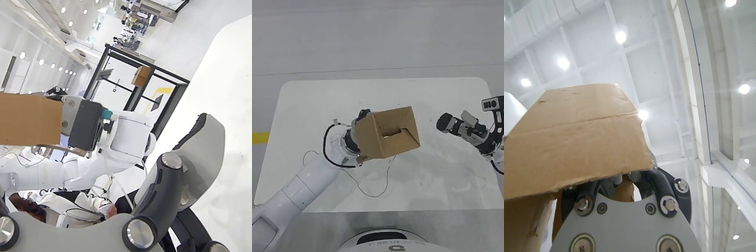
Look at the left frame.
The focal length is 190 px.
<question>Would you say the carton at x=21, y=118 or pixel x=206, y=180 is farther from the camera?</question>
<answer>the carton at x=21, y=118</answer>
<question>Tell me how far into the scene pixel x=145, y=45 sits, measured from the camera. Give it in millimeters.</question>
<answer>4969 mm</answer>
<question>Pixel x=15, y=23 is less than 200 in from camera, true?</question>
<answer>yes</answer>
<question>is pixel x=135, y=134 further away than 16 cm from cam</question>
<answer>yes</answer>
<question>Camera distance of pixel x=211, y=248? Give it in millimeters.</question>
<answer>80 mm</answer>
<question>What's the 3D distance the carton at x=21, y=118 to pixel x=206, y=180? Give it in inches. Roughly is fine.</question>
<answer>10 in</answer>
